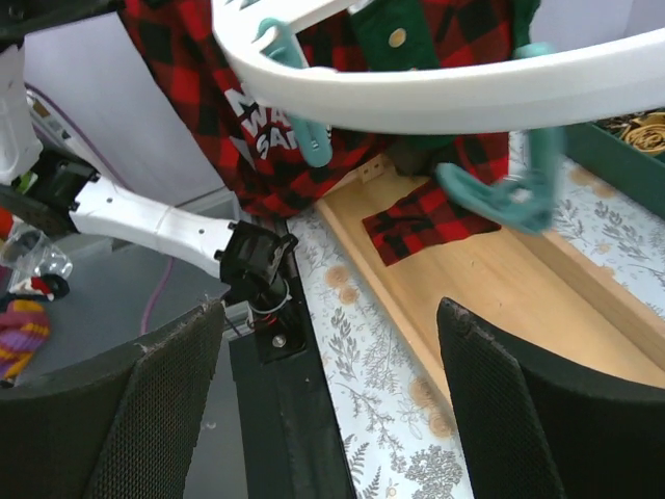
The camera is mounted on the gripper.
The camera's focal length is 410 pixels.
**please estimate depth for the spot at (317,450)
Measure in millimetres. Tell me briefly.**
Looks like 482 mm.

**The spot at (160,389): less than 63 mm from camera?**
no

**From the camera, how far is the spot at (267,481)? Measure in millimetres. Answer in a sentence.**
It's roughly 475 mm from the lens.

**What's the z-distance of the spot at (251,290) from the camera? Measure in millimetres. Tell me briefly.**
Close to 533 mm.

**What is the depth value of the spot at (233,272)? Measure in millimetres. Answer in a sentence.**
The depth is 511 mm.

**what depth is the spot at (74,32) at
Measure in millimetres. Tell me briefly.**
Approximately 562 mm.

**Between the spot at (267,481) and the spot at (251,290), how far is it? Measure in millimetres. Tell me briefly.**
Best guess: 229 mm.

